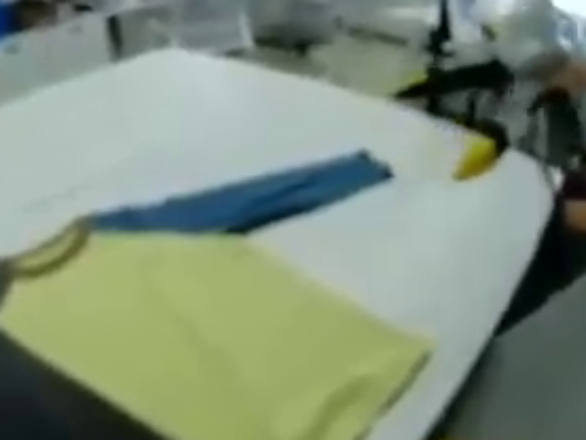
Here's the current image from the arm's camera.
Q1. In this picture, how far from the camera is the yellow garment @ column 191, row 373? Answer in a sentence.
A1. The yellow garment @ column 191, row 373 sits 371 millimeters from the camera.

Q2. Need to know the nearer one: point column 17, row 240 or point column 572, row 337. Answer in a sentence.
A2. Checking point column 17, row 240 against point column 572, row 337, the one with less depth is point column 572, row 337.

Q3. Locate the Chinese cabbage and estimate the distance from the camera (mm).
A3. I can't answer that: there isn't a Chinese cabbage in the photo.

